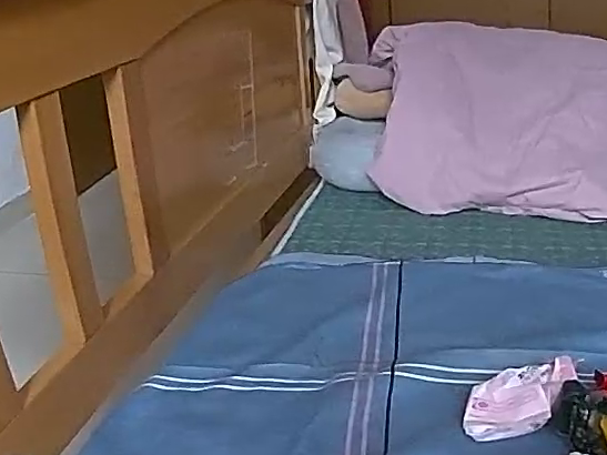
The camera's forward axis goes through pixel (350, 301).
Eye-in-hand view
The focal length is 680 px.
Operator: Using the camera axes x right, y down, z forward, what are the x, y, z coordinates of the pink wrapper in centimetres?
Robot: 16.5, 11.9, 59.6
